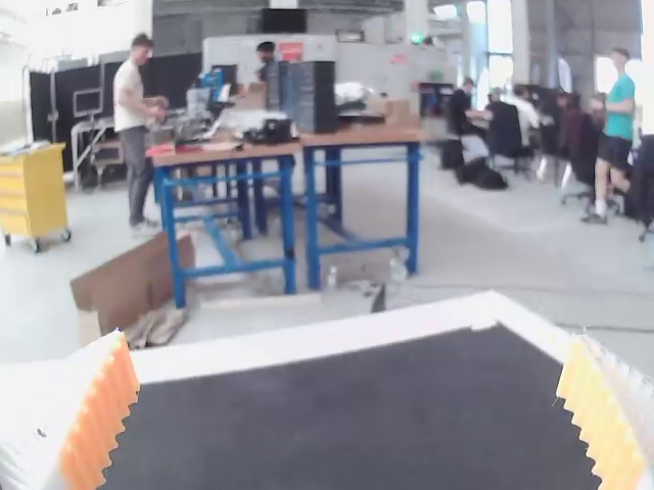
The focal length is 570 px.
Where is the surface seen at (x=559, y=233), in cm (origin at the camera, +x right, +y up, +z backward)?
(173.8, 18.6, -446.6)

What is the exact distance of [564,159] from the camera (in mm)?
5971

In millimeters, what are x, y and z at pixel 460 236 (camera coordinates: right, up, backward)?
(840, 149, -4345)

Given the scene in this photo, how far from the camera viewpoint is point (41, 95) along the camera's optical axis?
6.329m

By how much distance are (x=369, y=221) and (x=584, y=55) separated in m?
3.866

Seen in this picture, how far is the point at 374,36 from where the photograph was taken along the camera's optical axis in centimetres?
867.2

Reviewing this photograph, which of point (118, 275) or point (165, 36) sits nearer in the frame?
point (118, 275)

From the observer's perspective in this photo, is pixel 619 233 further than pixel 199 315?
Yes

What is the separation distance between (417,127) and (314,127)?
0.689 m

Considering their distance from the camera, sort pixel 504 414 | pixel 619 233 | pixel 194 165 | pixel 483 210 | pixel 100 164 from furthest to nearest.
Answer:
pixel 100 164
pixel 483 210
pixel 619 233
pixel 194 165
pixel 504 414

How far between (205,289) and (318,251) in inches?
27.18

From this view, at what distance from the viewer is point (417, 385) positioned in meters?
0.935

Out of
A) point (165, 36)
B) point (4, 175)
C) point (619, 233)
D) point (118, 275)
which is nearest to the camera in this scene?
point (118, 275)

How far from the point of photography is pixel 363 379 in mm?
958

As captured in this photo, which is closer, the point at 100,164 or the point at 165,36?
the point at 100,164

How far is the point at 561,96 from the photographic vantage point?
596.2 centimetres

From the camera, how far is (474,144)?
300.20 inches

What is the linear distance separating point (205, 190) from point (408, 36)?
5000 millimetres

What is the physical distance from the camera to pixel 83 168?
631.1 centimetres

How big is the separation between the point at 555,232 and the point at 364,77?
528.0 centimetres

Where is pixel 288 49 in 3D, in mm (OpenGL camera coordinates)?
(-914, 2952, -7577)

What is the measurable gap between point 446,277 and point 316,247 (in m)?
0.877

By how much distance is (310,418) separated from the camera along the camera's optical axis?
2.772 ft
